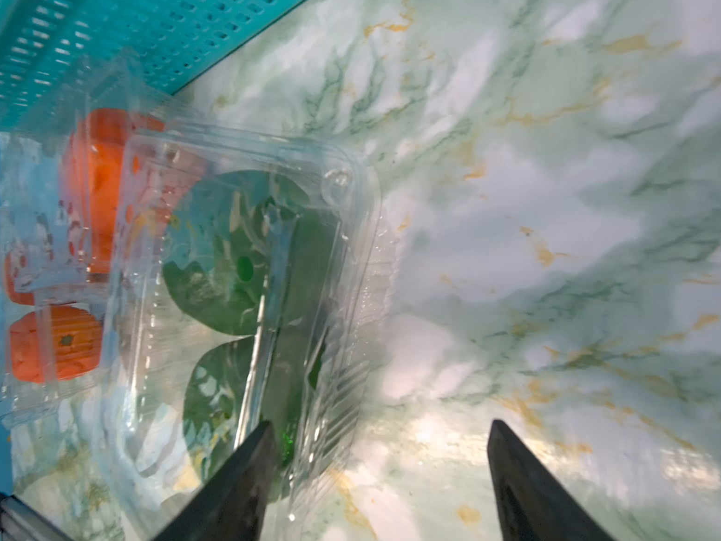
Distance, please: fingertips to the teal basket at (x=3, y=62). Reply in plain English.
Straight-line range from the fingertips to the teal basket at (x=3, y=62): 27.3 cm.
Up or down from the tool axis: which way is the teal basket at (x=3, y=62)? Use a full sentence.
In the end effector's frame, the vertical direction toward the teal basket at (x=3, y=62) is up.
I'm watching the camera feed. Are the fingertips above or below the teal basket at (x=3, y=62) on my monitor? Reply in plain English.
The fingertips appear below the teal basket at (x=3, y=62) in the picture.
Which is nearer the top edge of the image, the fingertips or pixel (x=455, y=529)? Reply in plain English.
The fingertips are closer to the top edge than pixel (x=455, y=529).
